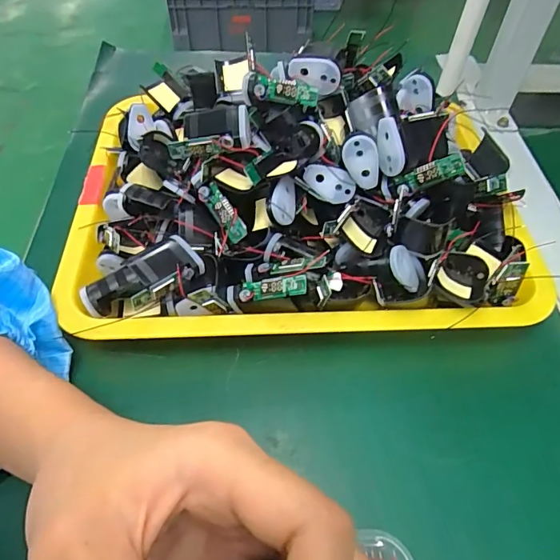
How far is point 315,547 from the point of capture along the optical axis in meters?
0.107

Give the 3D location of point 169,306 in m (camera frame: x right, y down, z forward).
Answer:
(-0.072, 0.017, 0.295)

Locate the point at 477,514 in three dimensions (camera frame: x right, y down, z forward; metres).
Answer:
(0.109, 0.130, 0.252)

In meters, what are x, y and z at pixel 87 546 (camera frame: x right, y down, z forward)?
(-0.050, 0.069, 0.118)

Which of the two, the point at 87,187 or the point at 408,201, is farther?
the point at 87,187

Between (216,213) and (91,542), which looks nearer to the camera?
(91,542)

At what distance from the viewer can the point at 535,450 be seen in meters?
0.272

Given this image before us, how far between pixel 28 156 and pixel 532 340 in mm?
1725

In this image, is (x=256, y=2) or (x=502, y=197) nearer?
(x=502, y=197)

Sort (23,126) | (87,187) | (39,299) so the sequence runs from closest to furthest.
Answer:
(39,299)
(87,187)
(23,126)

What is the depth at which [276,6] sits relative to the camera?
6.089 ft

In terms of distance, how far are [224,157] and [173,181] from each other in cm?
6.0

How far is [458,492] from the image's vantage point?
258 mm

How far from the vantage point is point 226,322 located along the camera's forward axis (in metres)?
0.283

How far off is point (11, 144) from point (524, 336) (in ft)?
5.746

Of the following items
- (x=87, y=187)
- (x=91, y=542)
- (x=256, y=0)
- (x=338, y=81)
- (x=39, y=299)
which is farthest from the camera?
(x=256, y=0)

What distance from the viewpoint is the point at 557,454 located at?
0.271 metres

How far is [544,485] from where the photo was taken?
0.260 meters

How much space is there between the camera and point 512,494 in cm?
25.7

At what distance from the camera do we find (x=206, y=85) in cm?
37.7

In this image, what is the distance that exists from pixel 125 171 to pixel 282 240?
0.145 meters

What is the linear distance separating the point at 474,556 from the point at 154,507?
7.68 inches

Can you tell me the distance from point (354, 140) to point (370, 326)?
0.117 m
